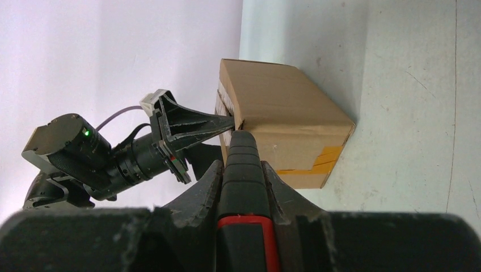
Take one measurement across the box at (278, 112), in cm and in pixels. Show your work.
Real span ≈ 20.6 cm
Opposite edges: (222, 59), (334, 165)
Apparent span = √((334 − 222)² + (165 − 59)²) = 154 px
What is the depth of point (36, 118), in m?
0.71
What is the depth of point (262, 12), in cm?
58.8
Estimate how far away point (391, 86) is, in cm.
20.7
